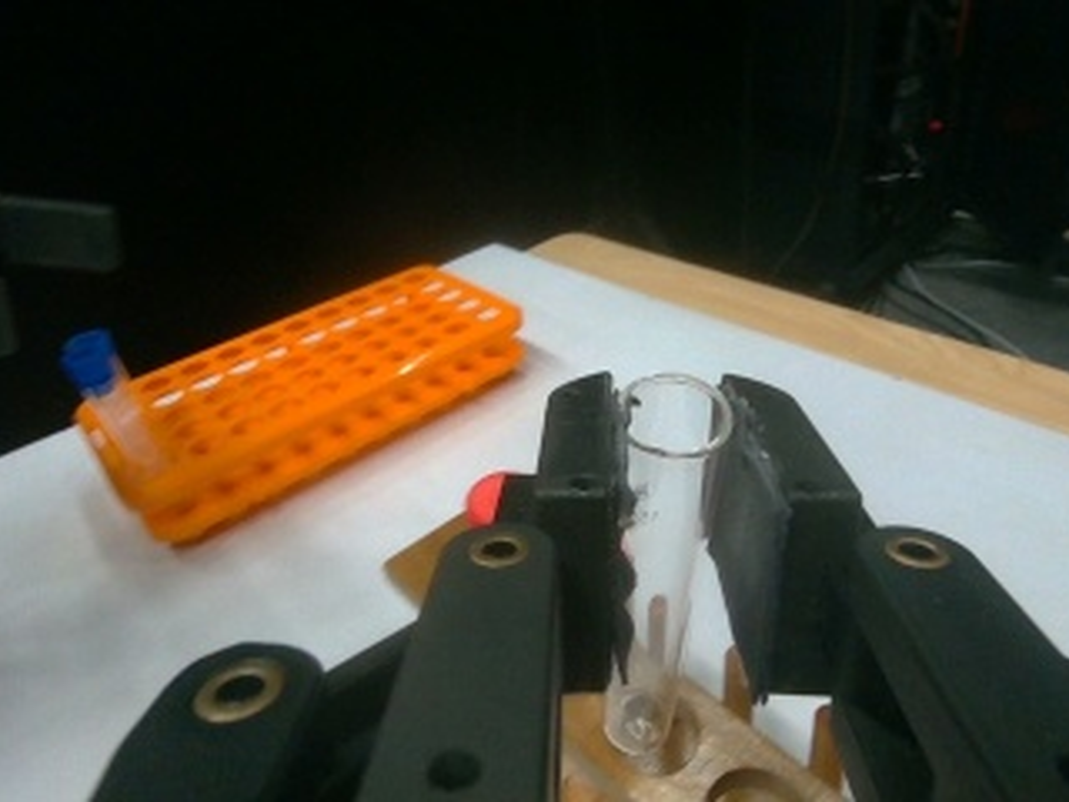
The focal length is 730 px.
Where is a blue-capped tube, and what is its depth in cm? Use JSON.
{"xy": [91, 359], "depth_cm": 31.4}
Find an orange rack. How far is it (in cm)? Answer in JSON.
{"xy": [272, 406], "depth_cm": 39.6}
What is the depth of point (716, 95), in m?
1.494
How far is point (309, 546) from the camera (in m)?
0.372
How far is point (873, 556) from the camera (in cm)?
7.0
